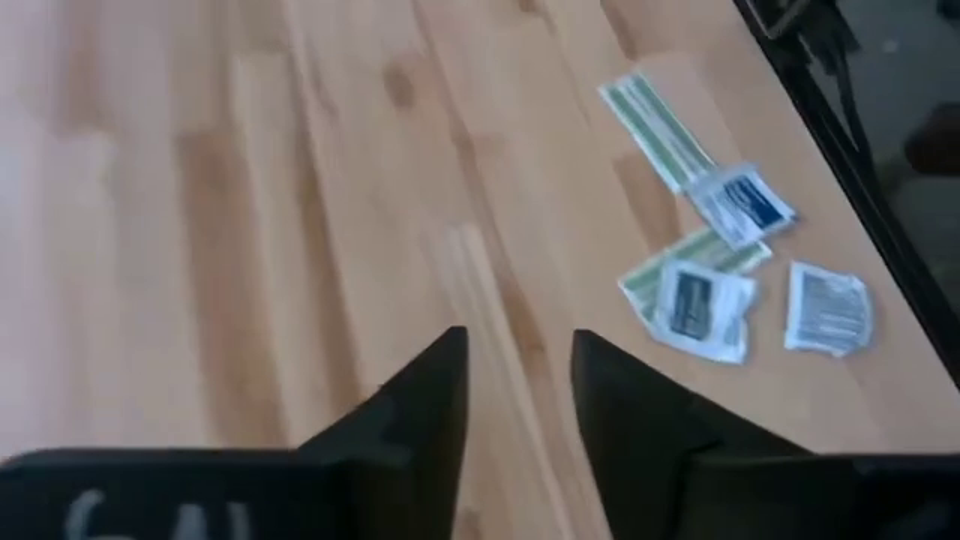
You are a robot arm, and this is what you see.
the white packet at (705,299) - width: 5.0 cm
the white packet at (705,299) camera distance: 27.8 cm
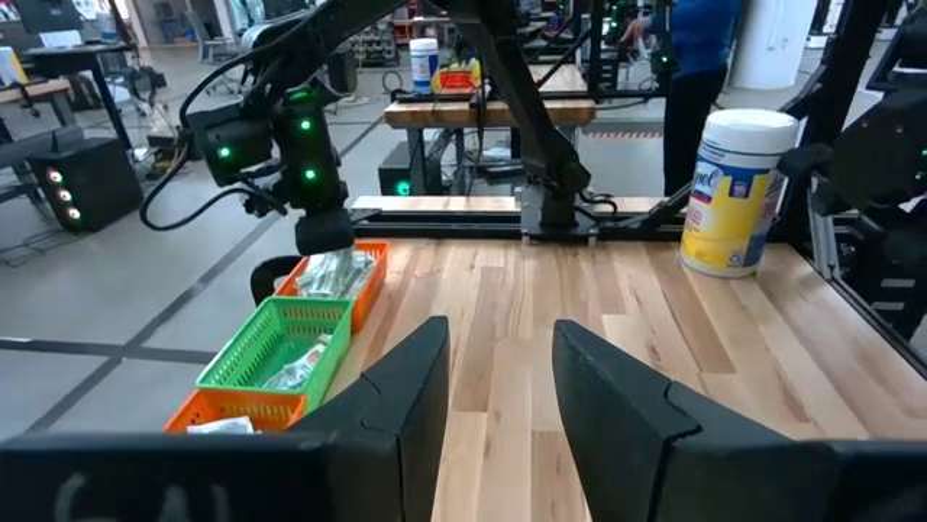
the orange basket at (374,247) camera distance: 68.1 cm
